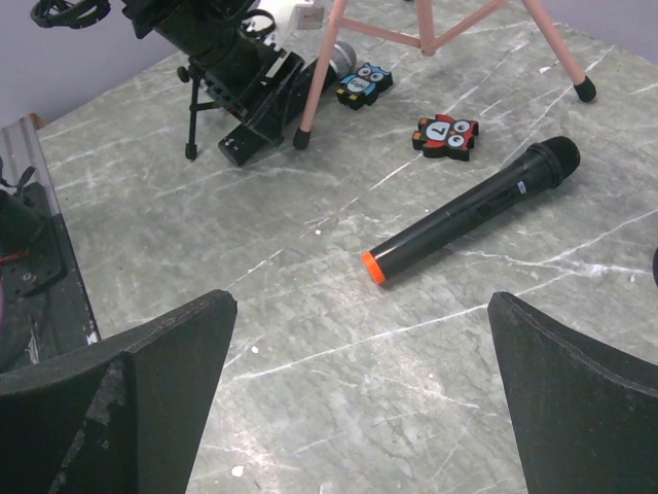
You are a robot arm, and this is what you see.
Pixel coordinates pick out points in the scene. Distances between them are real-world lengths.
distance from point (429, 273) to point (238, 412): 22 centimetres.
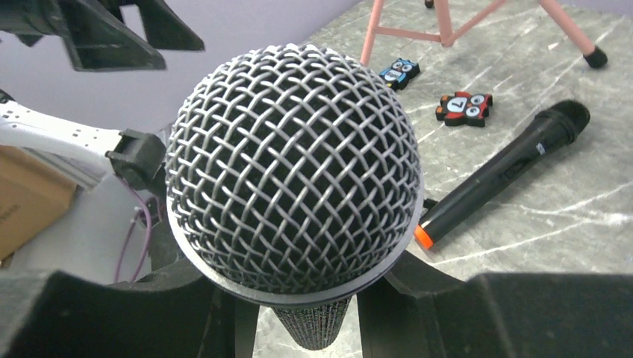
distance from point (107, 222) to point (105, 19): 55 centimetres.
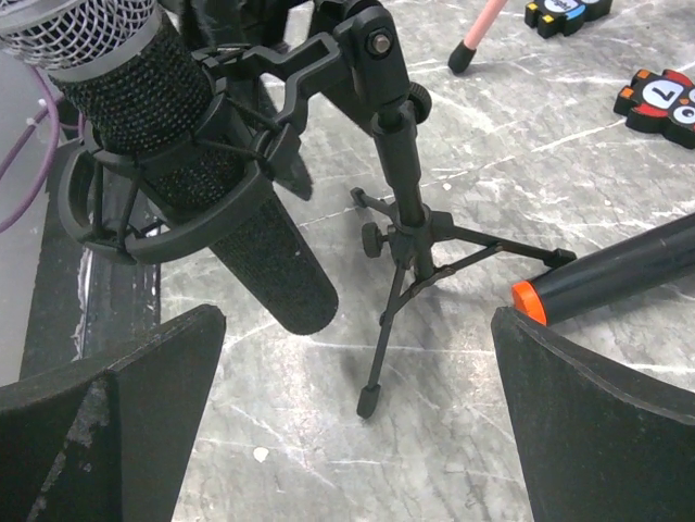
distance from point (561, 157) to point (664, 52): 15 centimetres.
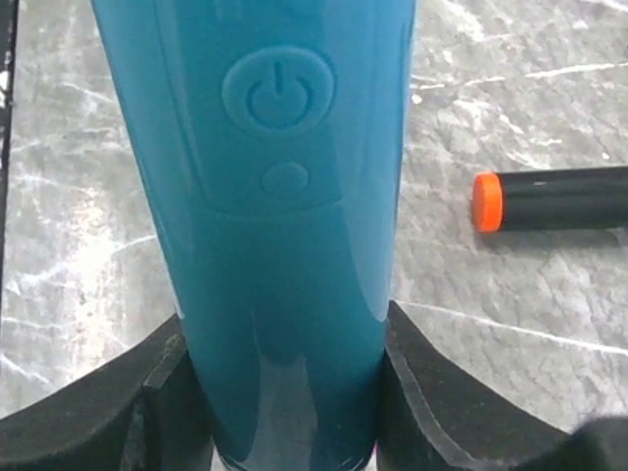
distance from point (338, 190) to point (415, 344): 4 centimetres.
